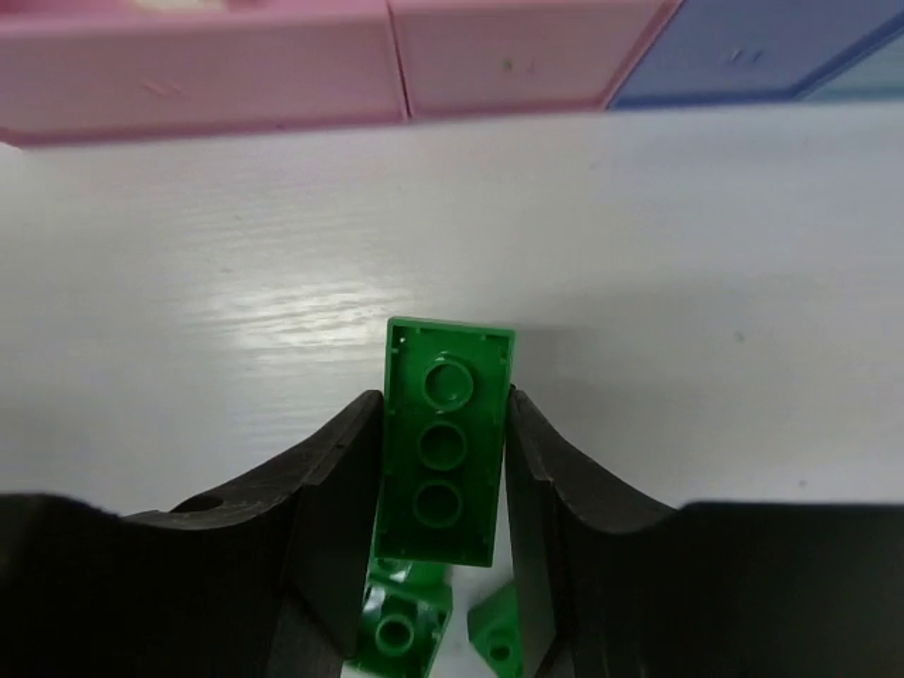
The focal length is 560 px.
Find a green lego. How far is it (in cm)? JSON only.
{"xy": [447, 367], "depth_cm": 13.2}
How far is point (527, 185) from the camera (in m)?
0.218
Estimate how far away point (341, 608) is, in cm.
9.6
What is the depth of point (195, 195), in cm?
21.5
